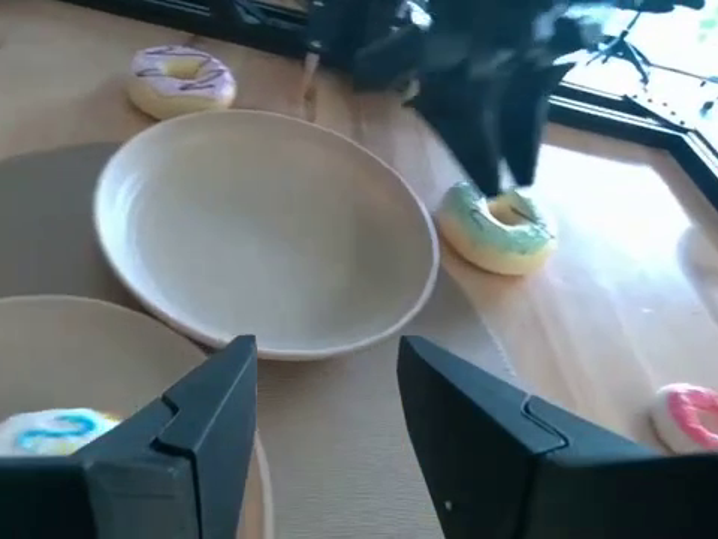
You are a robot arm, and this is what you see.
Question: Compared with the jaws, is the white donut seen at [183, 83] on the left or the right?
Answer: Left

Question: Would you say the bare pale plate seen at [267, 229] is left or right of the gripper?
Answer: Left

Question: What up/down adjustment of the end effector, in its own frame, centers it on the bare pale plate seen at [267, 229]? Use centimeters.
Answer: Down: 2.6 cm

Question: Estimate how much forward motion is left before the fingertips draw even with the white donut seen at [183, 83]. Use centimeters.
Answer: About 28.7 cm

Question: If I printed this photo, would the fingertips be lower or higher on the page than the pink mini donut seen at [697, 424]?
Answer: Higher

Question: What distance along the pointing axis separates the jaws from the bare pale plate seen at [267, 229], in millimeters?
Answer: About 197 mm

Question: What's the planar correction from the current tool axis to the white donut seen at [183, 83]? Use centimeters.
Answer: Left: 8.9 cm; up: 6.1 cm

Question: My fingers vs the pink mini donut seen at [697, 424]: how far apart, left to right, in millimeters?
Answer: Right: 211 mm

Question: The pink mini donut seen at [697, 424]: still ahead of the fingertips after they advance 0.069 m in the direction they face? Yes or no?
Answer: Yes

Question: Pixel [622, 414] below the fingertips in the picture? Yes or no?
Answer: Yes

